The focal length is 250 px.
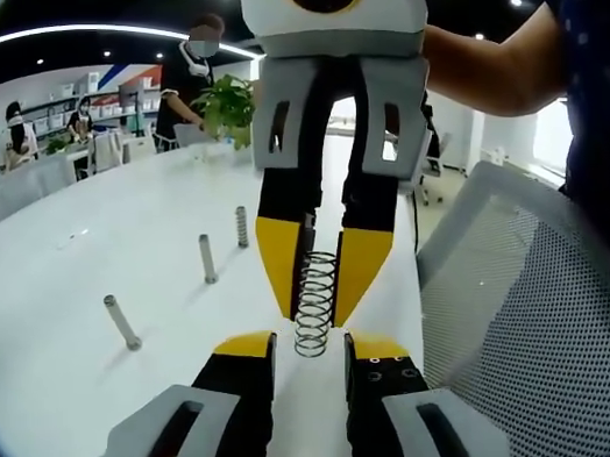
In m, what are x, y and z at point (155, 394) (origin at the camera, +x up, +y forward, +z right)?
(-0.131, 0.132, -0.117)

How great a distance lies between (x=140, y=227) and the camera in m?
0.378

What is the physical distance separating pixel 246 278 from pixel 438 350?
0.740 feet

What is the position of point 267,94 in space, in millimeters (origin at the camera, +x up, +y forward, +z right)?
(65, 107, -19)

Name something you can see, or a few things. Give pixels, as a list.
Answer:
- mesh chair [530,304]

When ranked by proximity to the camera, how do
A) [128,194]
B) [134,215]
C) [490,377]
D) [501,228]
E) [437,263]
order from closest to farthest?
[490,377]
[501,228]
[437,263]
[134,215]
[128,194]

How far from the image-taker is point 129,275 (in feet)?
0.852

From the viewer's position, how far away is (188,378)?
0.154 m

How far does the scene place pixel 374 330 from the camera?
209mm

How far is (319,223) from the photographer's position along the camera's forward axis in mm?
413

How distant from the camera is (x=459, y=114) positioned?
3767 mm

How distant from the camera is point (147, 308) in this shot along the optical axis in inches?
8.45

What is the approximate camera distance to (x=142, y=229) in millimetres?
372

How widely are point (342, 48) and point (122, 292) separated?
31.7 centimetres

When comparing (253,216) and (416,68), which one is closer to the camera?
(416,68)

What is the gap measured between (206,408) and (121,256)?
34.5cm

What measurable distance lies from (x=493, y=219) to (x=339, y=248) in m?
0.243

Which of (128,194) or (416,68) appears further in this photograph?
(128,194)
